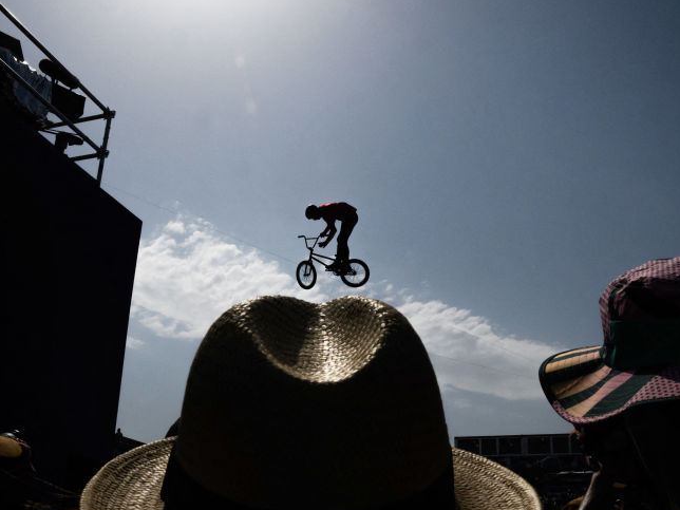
How far does the straw fedora hat at pixel x=307, y=465 lie from the point of view of this shot (metres)? Just the number. -> 0.383
